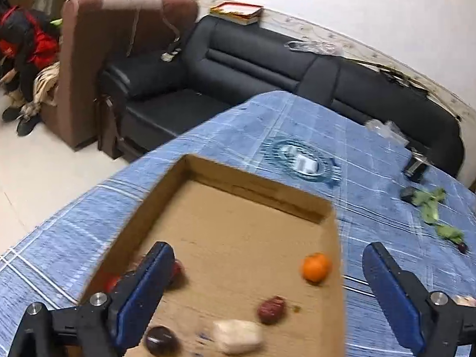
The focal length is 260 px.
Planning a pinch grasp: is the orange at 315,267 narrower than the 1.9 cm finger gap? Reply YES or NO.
NO.
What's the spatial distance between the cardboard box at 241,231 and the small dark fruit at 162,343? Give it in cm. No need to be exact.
16 cm.
